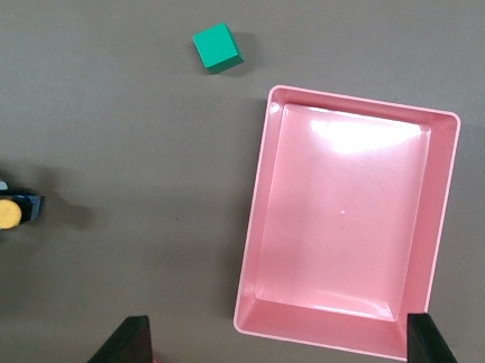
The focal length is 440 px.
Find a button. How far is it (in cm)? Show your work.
Pixel: (5, 213)
Opposite edges: (5, 198), (5, 229)
Size in the image = 229 - 198 = 31 px
Actual size ≈ 4.1 cm
Depth = focal length · actual size / size in the image = 440 · 4.1 / 31 = 58.2 cm
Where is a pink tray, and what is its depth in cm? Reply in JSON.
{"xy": [440, 219], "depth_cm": 54.3}
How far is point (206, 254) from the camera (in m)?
0.654
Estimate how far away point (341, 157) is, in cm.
64.0
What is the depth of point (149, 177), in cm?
65.2
